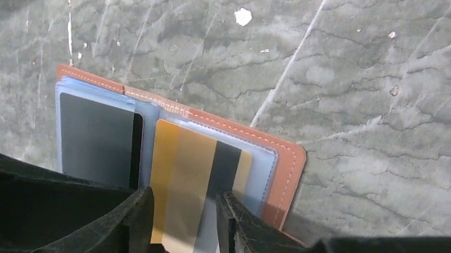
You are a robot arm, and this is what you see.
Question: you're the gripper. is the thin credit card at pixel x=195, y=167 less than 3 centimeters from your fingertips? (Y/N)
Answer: Y.

